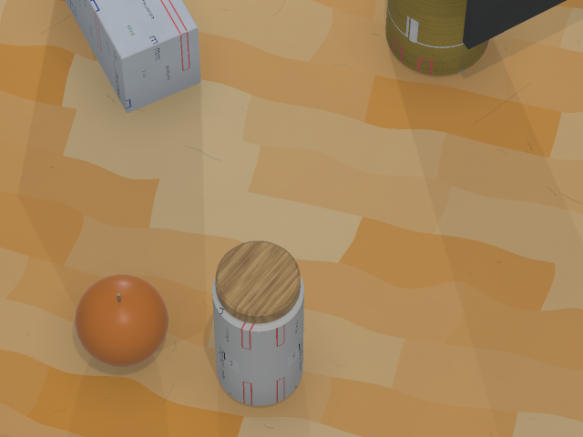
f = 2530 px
Checking: how far is the spot at <96, 8> from my camera right now in meters? Use a full sentence.
The camera sees the spot at <96, 8> at a depth of 1.88 m.
Any idea how far the jar at <259, 322> is from the spot at <48, 393> in meters? Use a full sentence.
Between the jar at <259, 322> and the spot at <48, 393>, the distance is 0.20 m.
For this image, is the jar at <259, 322> less than 0.69 m away from the camera? Return a boolean.
False
Let me check the distance from the spot at <390, 83> to the spot at <96, 8>. (in meters) Reply in plain English.
Straight-line distance, the spot at <390, 83> to the spot at <96, 8>: 0.23 m.
If I'm looking through this camera, how far away is the spot at <48, 393> in meters? Use a full sentence.
The estimated depth of the spot at <48, 393> from the camera is 1.81 m.
Let me check the distance from the spot at <199, 66> to the spot at <150, 338>. (in meters) Use a full sentence.
The straight-line distance between the spot at <199, 66> and the spot at <150, 338> is 0.24 m.
camera to the spot at <199, 66> distance pls
(in meters) Use a full sentence.
From where the picture was taken, the spot at <199, 66> is about 1.92 m away.
So how far away from us is the spot at <390, 83> in this picture in meters? Use a full sentence.
Looking through the camera, the spot at <390, 83> is about 1.94 m away.
